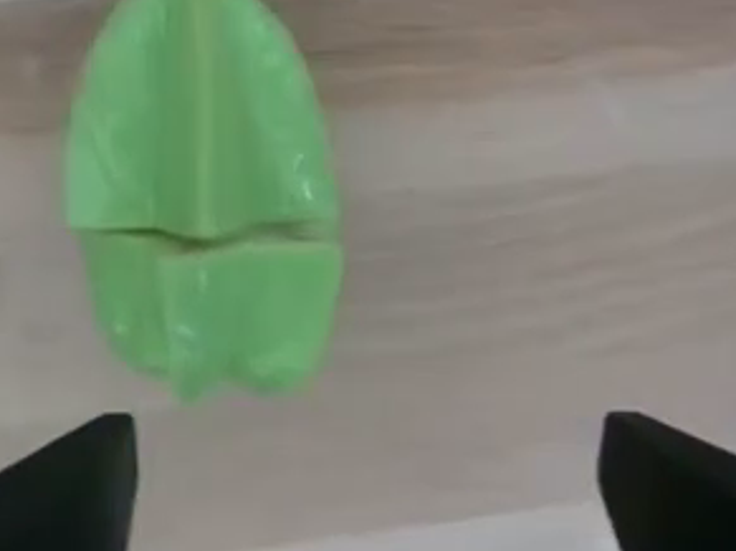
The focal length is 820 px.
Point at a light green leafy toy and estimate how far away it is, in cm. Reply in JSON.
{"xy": [201, 200], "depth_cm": 13.3}
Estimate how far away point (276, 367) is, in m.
0.141
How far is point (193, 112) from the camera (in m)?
0.132
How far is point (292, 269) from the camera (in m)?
0.136
